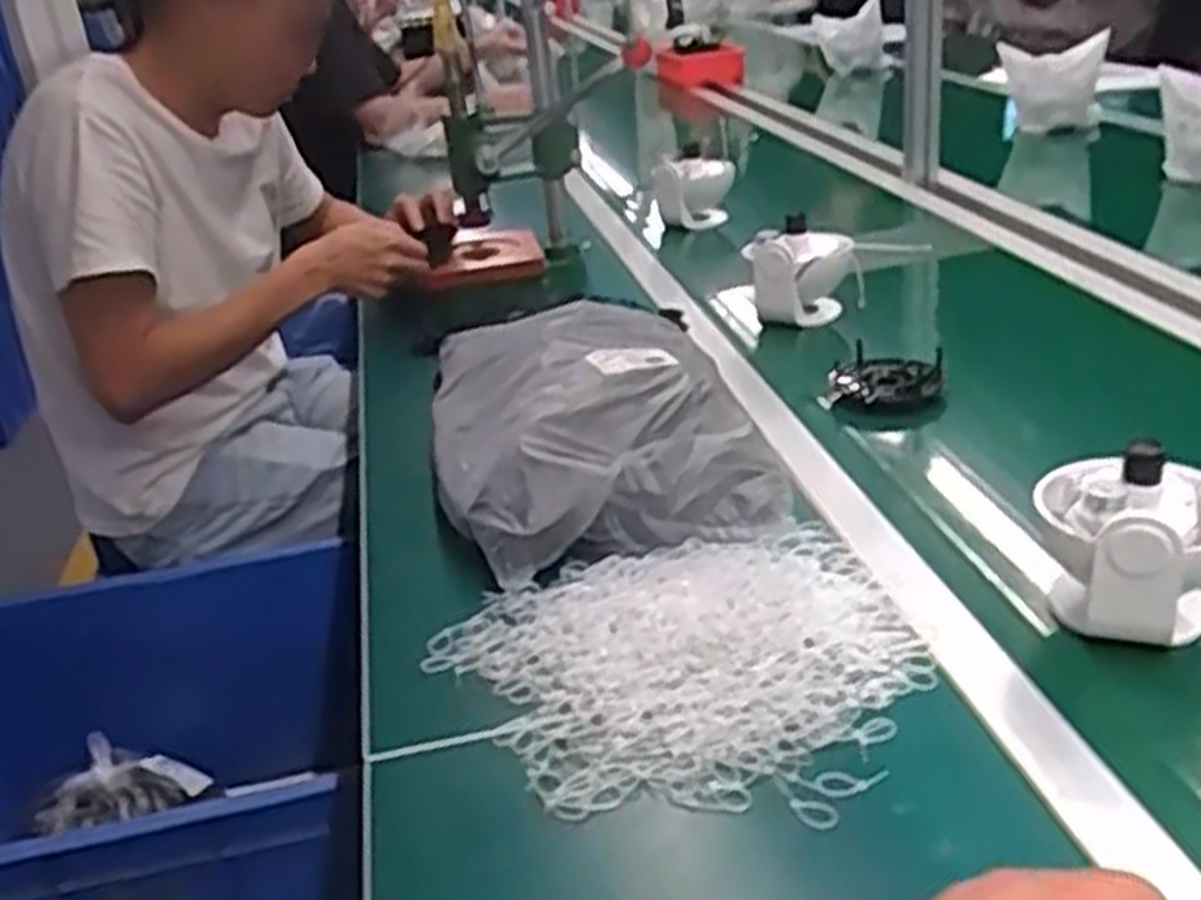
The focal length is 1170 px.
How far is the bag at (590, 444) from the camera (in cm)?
97.0
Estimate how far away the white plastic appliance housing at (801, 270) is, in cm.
129.4
